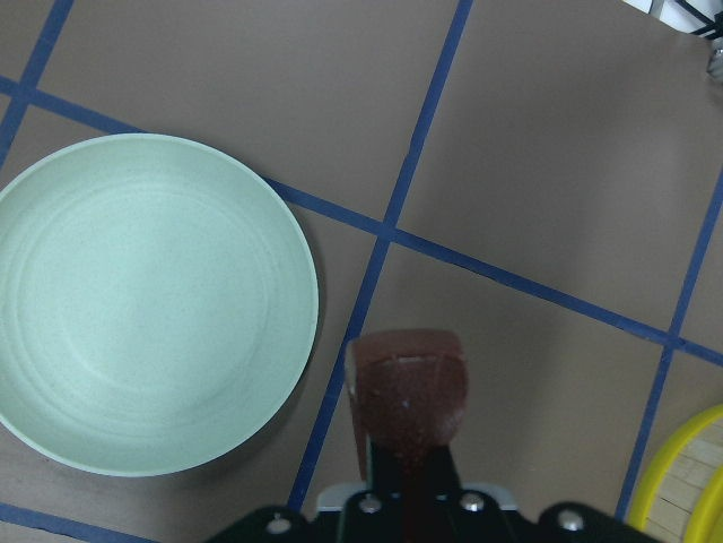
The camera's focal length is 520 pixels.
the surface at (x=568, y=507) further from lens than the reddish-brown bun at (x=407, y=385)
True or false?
False
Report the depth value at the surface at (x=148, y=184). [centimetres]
32.3 cm, roughly.
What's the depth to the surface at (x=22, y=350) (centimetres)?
Its depth is about 30.5 cm.
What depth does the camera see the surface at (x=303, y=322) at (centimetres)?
Looks like 33.0 cm.
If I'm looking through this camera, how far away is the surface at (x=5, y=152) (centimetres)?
31.3 cm.
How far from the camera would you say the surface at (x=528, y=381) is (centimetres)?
38.3 cm, roughly.
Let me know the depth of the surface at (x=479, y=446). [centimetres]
Its depth is about 37.4 cm.
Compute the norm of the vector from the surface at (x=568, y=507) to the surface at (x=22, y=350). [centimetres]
Straight line: 31.4 cm.
